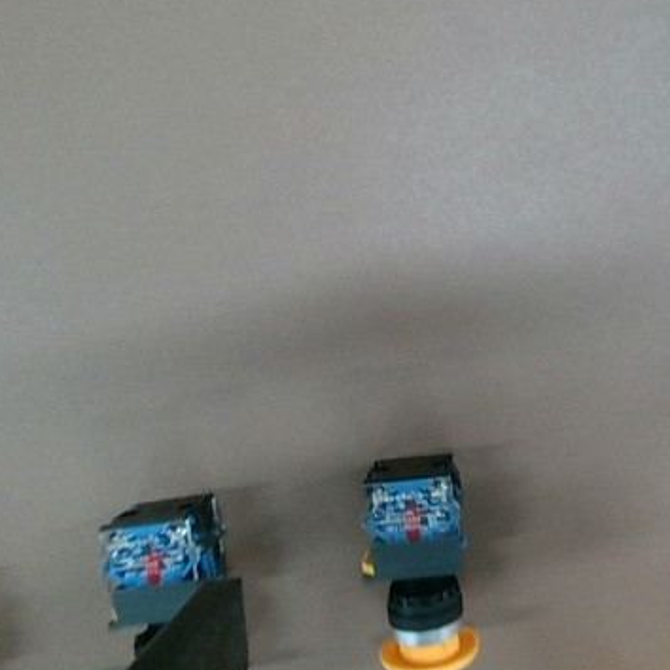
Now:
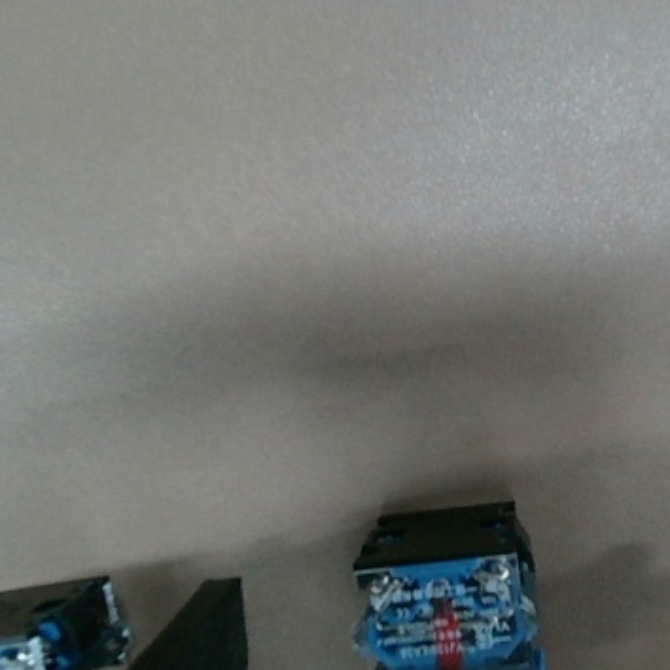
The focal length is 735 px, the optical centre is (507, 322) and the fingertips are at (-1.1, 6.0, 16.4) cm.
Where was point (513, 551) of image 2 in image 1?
[449, 476]
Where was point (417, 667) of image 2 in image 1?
[396, 537]
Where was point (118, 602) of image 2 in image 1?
[218, 510]
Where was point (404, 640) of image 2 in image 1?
[389, 522]
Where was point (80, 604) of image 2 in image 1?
[202, 506]
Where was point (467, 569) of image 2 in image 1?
[424, 484]
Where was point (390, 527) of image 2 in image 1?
[382, 465]
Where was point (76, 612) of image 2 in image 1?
[202, 509]
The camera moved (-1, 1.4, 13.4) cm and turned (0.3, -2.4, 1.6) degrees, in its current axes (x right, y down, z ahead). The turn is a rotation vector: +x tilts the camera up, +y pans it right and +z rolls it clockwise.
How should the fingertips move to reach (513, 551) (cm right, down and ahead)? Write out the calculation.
Match in image 1: (449, 476)
Lens distortion: small
Corrected for the turn = (449, 476) rotated by (-0.3, 2.4, -1.6) degrees = (484, 481)
Shift in y = 481 − 551 = -70 px
Pixels from centre = 481 − 322 = 159 px
Depth = (focal length × move down − pixels from centre × move ahead) / shift = (735 × 1.4 − 159 × 13.4) / (-70) = (1029 − 2130.6) / (-70) = -1101.6 / (-70) = 15.7 cm
Right of the camera = (x − centre x) × depth / focal length = (513 − 507) × 15.7 / 735 = 0.1 cm
Down from the camera = (y − centre y) × depth / focal length = (551 − 322) × 15.7 / 735 = 4.9 cm
From the fingertips = (right, down, depth) − fingertips = (0.1, 4.9, 15.7) − (-1.1, 6.0, 16.4) = (1.2, -1.1, -0.7) cm
Would the fingertips close on that exact spot? maybe
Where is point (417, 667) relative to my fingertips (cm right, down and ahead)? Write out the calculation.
Match in image 1: (396, 537)
Lens distortion: small
Corrected for the turn = (396, 537) rotated by (-0.3, 2.4, -1.6) degrees = (433, 543)
Shift in y = 543 − 667 = -124 px
Pixels from centre = 543 − 322 = 221 px
Depth = (focal length × move down − pixels from centre × move ahead) / shift = (735 × 1.4 − 221 × 13.4) / (-124) = (1029 − 2961.4) / (-124) = -1932.4 / (-124) = 15.6 cm
Right of the camera = (x − centre x) × depth / focal length = (417 − 507) × 15.6 / 735 = -1.9 cm
Down from the camera = (y − centre y) × depth / focal length = (667 − 322) × 15.6 / 735 = 7.3 cm
From the fingertips = (right, down, depth) − fingertips = (-1.9, 7.3, 15.6) − (-1.1, 6.0, 16.4) = (-0.8, 1.3, -0.8) cm
Would the fingertips close on that exact spot? maybe
